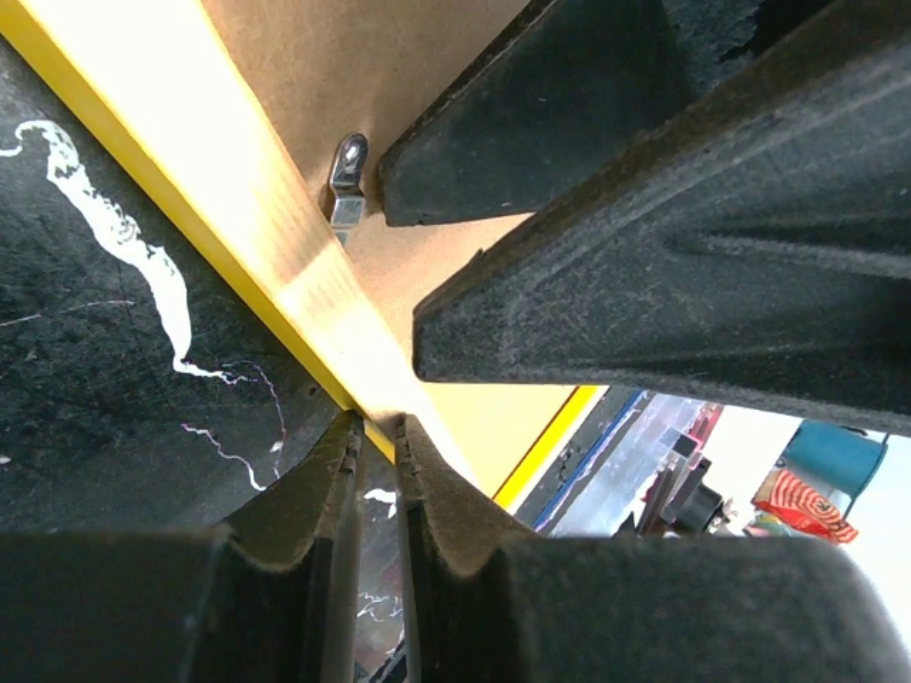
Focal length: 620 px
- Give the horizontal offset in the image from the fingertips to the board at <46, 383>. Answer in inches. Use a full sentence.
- The arm's lateral step to align the jaws with the board at <46, 383> is 2.0 in to the left.
